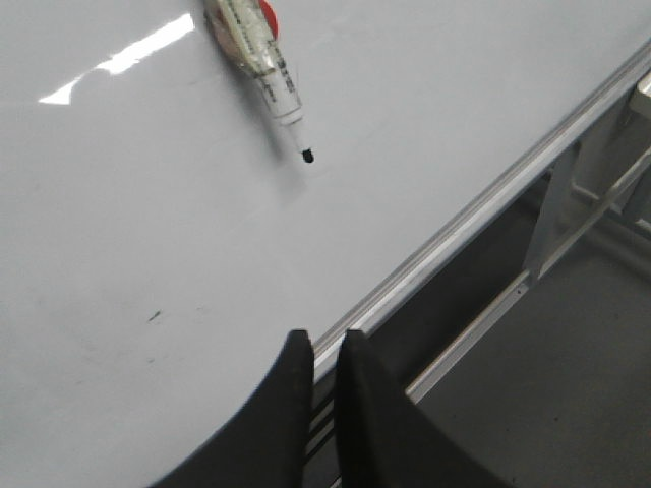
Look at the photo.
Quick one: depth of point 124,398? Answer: ~23.7 centimeters.
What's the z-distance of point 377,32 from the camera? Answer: ~26.7 centimeters.
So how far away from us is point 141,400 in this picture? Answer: ~24.1 centimeters.
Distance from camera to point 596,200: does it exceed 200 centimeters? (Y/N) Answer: N.
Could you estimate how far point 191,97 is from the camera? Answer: ~22.6 centimeters.
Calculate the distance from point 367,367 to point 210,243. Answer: ~16.4 centimeters.
